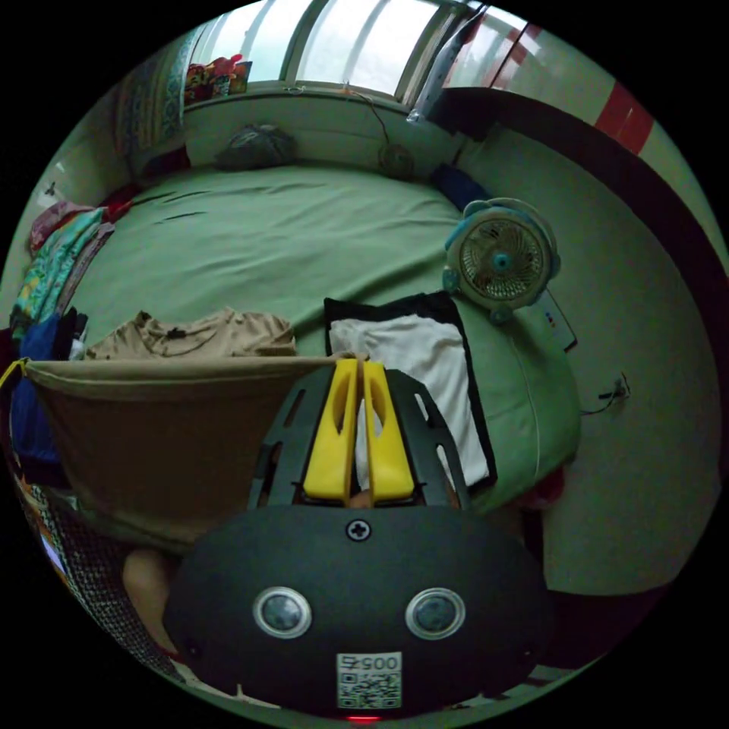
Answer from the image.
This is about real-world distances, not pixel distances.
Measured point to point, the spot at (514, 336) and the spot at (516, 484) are 422 mm apart.
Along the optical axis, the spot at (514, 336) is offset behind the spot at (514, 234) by 167 mm.
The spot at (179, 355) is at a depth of 304 mm.
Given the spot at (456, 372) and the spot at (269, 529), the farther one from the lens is the spot at (456, 372).
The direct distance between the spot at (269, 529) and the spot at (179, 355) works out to 423 mm.
